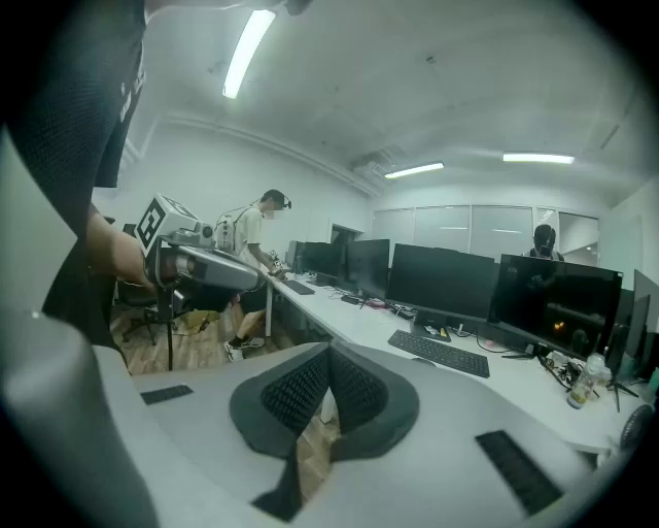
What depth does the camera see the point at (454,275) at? 66 centimetres
